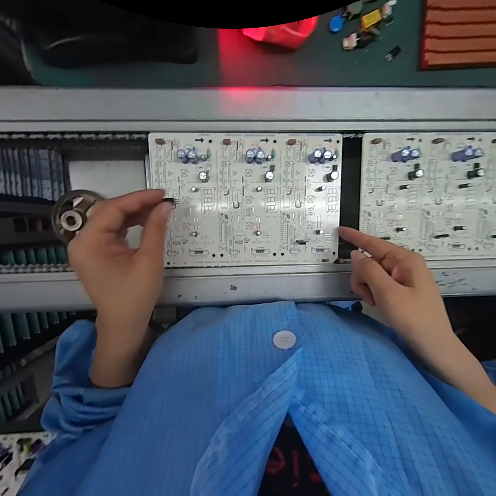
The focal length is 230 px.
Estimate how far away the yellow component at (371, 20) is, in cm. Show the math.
Edges: (360, 24), (381, 14)
Real span ~ 2.5 cm
Span in pixels = sqrt((381 - 360)**2 + (24 - 14)**2) = 23 px
Distance = focal length * real span / span in pixels = 230 * 2.5 / 23 = 25.0 cm
